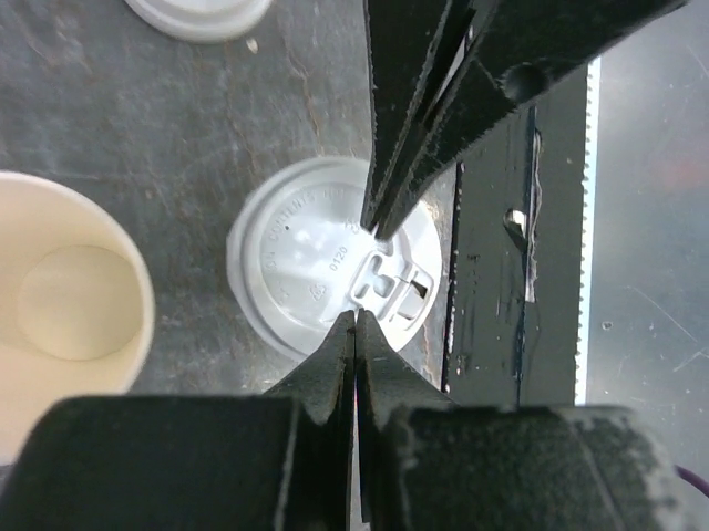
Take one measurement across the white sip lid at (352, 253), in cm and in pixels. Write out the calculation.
True size ≈ 8.6 cm
Edge pixels: (226, 269), (438, 243)
Size in the image = sqrt((438 - 226)^2 + (269 - 243)^2) = 214 px
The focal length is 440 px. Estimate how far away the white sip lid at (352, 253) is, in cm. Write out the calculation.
Distance from the camera = focal length * true size / size in the image = 440 * 8.6 / 214 = 17.7 cm
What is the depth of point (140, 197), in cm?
24.3
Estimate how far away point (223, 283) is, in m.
0.257
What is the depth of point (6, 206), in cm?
14.9
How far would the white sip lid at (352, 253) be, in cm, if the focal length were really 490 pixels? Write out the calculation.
Distance from the camera = focal length * true size / size in the image = 490 * 8.6 / 214 = 19.7 cm
